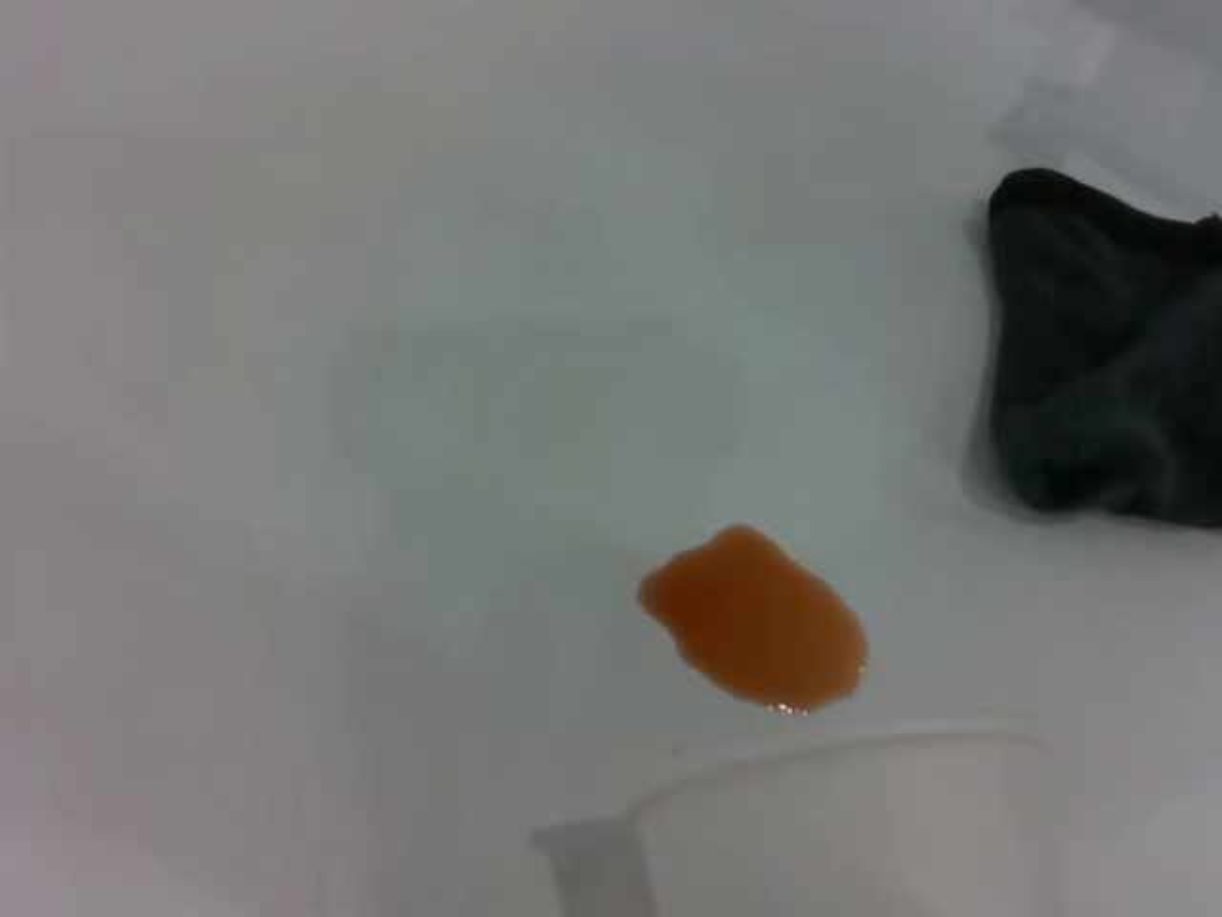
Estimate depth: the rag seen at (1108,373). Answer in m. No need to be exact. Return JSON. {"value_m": 0.29}
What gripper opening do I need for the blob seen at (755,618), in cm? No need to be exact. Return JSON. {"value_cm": 5}
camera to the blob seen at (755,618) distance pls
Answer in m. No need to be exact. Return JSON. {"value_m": 0.26}
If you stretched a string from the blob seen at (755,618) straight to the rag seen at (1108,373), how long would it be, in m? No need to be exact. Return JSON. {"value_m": 0.11}
